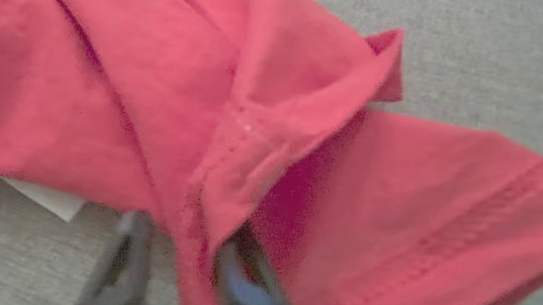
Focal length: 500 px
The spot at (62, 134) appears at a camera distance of 0.117m.
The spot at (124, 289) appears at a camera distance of 0.076m.
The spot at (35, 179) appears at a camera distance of 0.116m.
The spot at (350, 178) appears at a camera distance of 0.106m.
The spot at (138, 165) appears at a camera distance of 0.120m.
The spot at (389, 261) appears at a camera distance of 0.100m.
